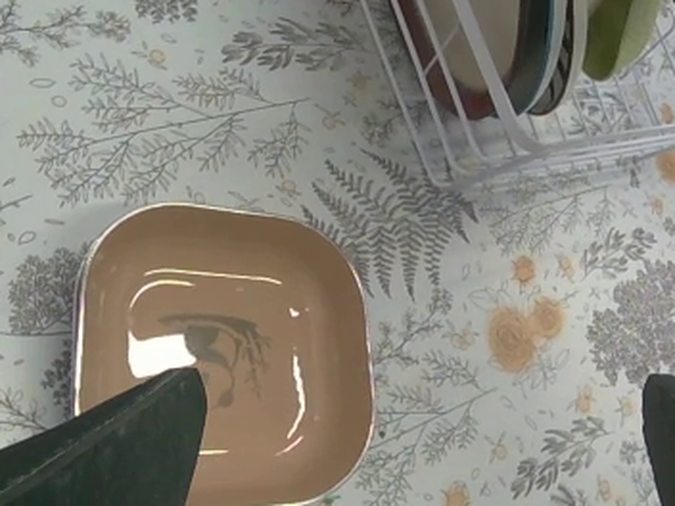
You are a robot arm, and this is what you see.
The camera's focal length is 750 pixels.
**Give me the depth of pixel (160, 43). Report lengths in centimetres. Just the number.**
43.7

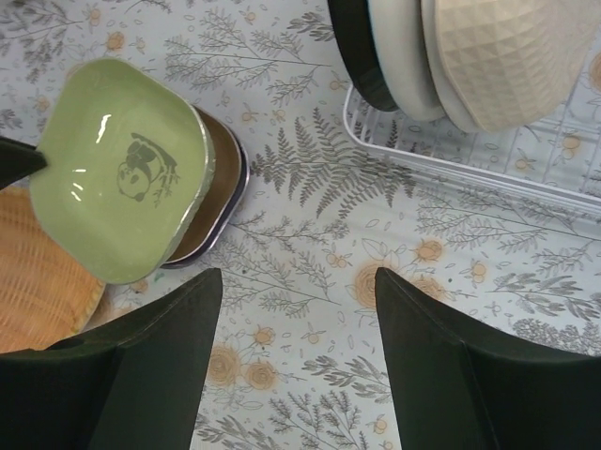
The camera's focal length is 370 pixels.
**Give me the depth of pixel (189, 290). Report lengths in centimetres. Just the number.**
11.5

